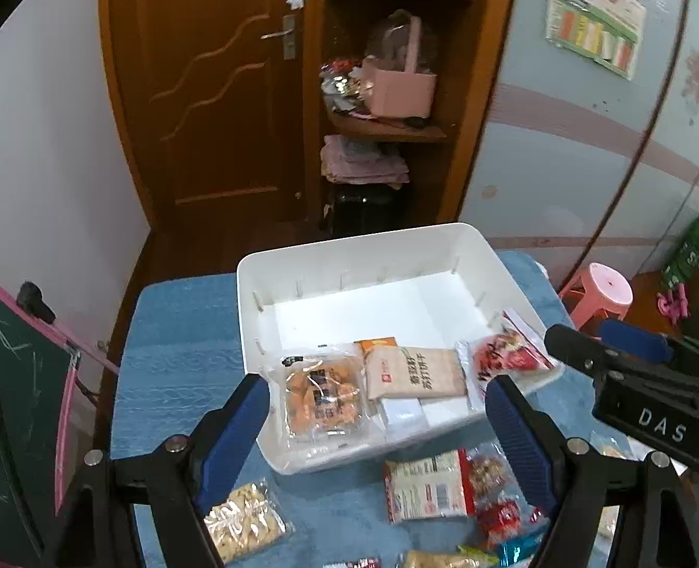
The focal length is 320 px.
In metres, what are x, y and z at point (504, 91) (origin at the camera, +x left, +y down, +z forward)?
(-0.373, -0.484, 0.622)

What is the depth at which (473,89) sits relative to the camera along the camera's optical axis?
0.604 m

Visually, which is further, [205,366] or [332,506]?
[205,366]

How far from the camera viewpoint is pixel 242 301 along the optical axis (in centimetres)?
32.6

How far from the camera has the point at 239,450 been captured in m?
0.087

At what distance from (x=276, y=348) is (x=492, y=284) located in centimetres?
28.7

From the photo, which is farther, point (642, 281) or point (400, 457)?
point (642, 281)

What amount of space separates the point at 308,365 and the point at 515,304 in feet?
0.820

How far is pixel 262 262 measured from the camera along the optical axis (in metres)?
0.374

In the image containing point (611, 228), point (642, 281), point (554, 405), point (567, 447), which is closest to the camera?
point (567, 447)

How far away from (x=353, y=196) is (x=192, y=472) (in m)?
1.077

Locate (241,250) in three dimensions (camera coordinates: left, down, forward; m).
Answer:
(0.505, -0.157, 1.439)

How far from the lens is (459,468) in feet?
0.846

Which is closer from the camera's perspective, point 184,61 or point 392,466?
point 392,466

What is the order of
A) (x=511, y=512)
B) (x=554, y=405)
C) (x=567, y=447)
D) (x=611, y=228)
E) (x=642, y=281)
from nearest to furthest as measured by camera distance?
(x=567, y=447), (x=511, y=512), (x=554, y=405), (x=611, y=228), (x=642, y=281)

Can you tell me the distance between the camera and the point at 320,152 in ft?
4.381

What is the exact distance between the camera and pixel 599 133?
70.8 centimetres

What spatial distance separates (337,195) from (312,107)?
16.95 inches

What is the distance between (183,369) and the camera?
1.163 feet

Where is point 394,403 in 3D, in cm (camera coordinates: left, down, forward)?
(-4.6, 12.4, 31.5)

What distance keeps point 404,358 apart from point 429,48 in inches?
31.29

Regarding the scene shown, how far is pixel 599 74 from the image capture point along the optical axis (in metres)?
0.551

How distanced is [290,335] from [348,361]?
0.095 meters
